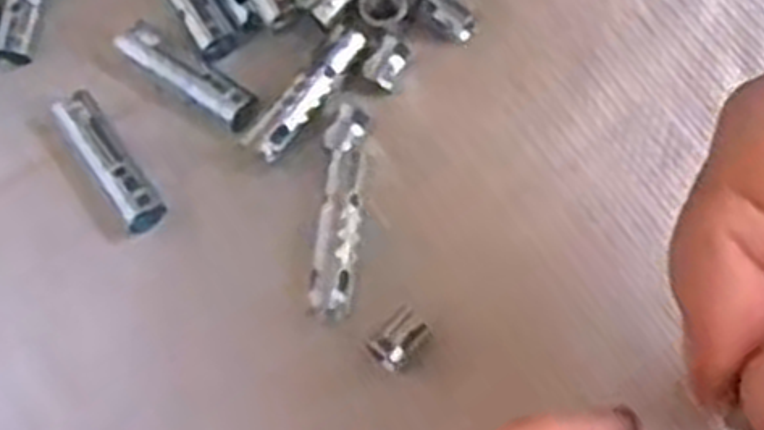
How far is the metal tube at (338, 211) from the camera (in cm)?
29.8
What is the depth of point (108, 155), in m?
0.305
